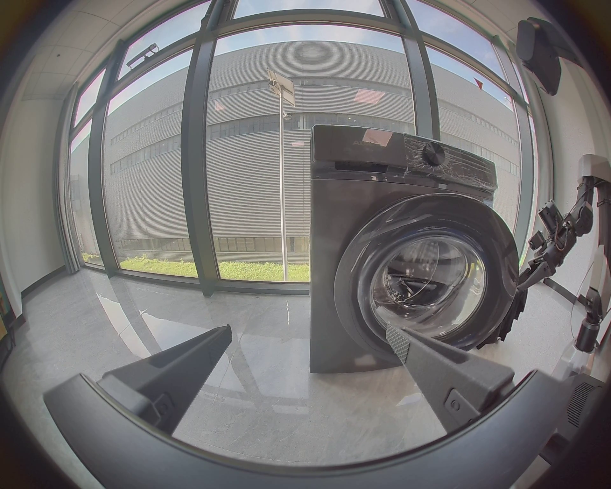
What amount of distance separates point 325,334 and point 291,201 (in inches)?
30.39

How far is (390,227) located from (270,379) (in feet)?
2.318

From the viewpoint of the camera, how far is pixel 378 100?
77.8cm

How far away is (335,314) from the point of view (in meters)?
0.454

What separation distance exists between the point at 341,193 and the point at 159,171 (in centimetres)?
138.9

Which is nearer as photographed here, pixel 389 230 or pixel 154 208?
pixel 389 230

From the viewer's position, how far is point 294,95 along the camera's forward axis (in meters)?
0.794

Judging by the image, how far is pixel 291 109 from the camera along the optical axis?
2.704 ft

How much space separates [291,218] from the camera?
3.413 feet

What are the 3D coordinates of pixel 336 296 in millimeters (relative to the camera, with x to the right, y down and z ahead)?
(78, 131, 401)

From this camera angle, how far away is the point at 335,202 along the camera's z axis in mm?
360

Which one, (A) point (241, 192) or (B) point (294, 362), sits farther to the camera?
(A) point (241, 192)

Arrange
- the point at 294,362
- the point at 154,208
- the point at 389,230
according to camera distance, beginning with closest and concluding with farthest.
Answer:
the point at 389,230 < the point at 294,362 < the point at 154,208

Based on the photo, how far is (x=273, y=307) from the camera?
1006 millimetres

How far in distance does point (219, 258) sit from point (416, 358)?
1.293 metres

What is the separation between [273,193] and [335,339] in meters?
0.860

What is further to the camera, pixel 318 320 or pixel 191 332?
pixel 191 332

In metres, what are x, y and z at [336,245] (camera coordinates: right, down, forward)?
(0.076, 0.004, 0.394)

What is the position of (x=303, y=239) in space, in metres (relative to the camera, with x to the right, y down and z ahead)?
(-0.009, -0.032, 1.078)

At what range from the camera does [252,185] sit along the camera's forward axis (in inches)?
38.75

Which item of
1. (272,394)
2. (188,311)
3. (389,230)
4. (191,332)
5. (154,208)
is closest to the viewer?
(389,230)

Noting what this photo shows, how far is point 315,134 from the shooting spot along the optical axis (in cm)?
31.8

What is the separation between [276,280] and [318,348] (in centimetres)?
73.7
